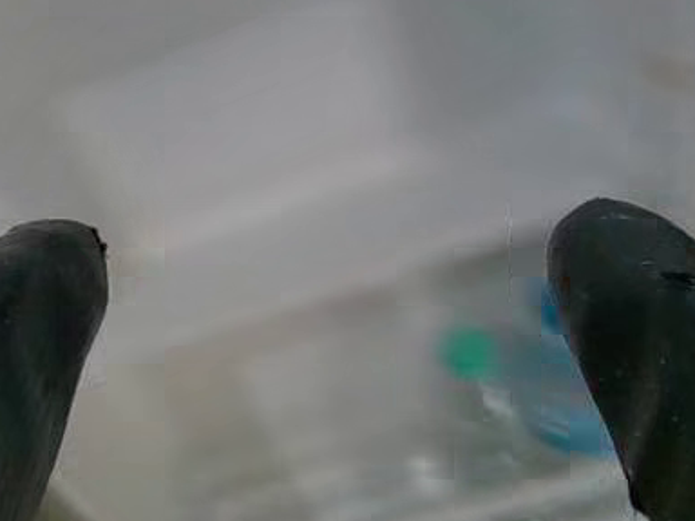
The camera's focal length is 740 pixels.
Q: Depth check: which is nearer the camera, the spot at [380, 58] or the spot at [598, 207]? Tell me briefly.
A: Going with the spot at [598, 207].
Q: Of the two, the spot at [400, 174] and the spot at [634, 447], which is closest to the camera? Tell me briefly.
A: Going with the spot at [634, 447].
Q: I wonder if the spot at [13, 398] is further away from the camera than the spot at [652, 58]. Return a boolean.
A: False
